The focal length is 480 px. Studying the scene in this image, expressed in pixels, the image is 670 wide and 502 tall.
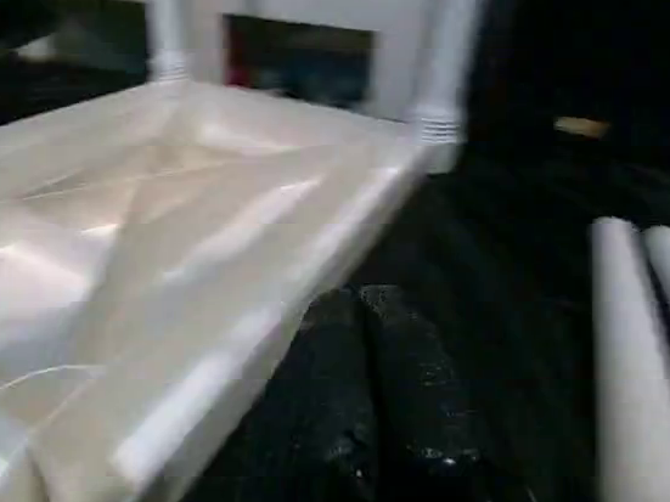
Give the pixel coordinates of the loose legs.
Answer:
(642, 337)

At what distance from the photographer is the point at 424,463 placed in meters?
0.069

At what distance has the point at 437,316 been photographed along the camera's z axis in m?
0.337

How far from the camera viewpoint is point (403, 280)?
37.1cm

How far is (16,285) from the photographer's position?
1.099 feet

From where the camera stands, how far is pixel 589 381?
0.968ft
